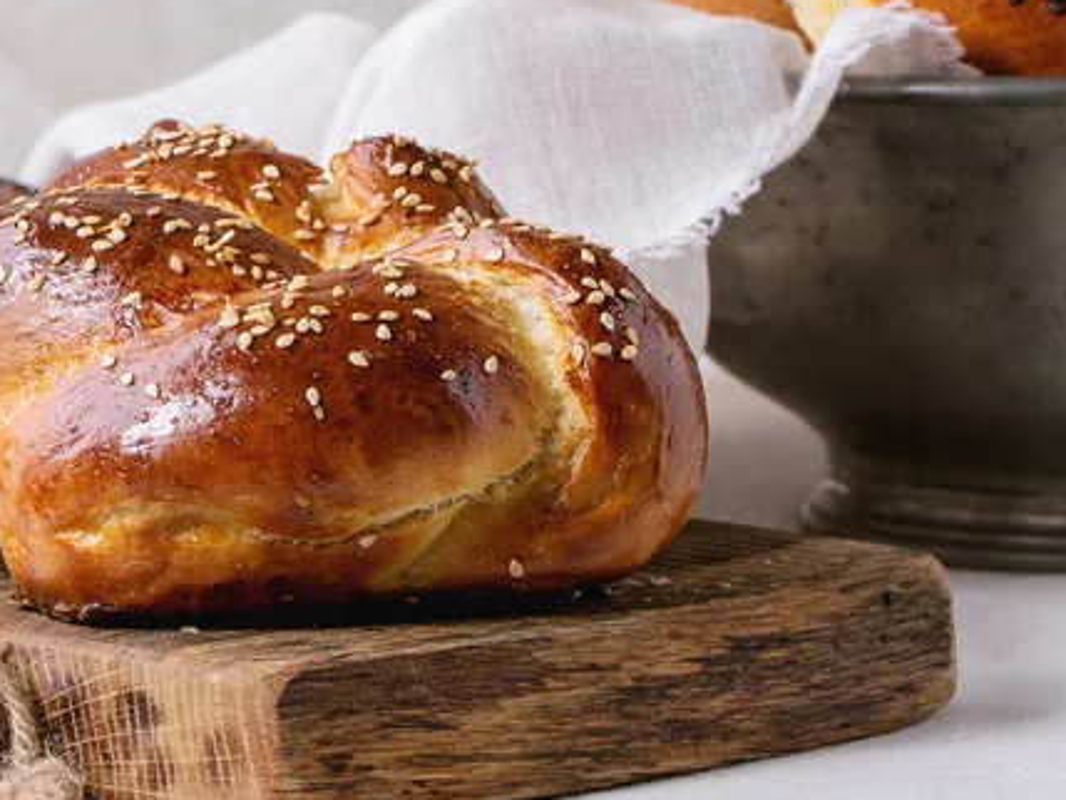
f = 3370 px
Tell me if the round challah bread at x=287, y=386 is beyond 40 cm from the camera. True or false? true
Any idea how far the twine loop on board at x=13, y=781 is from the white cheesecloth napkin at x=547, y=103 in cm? 25.6 cm
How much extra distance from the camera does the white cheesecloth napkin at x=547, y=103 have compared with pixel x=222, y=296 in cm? 16.6 cm
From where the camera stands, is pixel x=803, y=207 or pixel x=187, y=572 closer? pixel x=187, y=572
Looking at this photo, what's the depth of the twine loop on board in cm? 53.3 cm
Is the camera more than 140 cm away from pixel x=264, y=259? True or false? false
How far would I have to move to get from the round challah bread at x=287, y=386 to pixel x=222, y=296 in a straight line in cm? 3.2 cm
